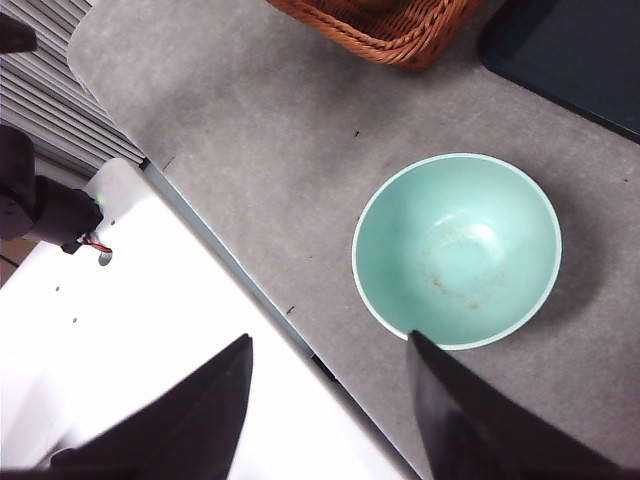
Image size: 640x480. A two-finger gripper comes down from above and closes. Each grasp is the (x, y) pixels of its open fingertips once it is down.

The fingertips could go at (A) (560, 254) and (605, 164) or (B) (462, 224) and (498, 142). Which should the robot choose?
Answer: B

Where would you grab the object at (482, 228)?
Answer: [[478, 241], [560, 199]]

